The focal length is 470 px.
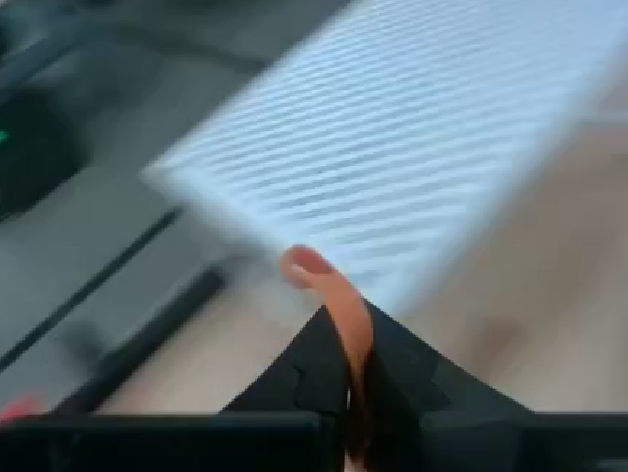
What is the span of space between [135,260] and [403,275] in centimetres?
180.3

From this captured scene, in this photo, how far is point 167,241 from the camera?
6.084 ft

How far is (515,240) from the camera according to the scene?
36.1 cm

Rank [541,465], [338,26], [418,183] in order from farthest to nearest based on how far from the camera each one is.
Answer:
[338,26] → [418,183] → [541,465]

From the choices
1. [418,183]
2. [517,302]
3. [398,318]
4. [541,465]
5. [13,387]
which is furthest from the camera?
[13,387]

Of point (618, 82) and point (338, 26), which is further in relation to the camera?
point (618, 82)

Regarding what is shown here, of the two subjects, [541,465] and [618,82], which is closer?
[541,465]

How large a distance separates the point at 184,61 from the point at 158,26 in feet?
2.30

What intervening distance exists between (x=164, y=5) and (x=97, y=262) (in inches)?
97.95

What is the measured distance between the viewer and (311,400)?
0.06m

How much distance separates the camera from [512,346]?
0.31 m

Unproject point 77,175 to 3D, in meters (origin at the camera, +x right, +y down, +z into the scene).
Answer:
(-1.224, -0.315, 2.398)

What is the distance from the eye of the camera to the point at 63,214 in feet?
7.24

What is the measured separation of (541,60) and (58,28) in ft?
10.45

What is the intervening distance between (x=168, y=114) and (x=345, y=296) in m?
2.60

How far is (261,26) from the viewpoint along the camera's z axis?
9.284ft

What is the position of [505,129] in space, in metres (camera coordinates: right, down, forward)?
(0.099, -0.055, 0.243)

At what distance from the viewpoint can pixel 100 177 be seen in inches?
90.48

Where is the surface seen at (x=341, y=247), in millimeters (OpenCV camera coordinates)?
(13, 6, 227)

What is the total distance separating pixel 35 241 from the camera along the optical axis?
212.5 cm

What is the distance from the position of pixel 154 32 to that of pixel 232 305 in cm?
342.3

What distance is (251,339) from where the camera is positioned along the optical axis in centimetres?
38.4

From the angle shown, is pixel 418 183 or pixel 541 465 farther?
pixel 418 183
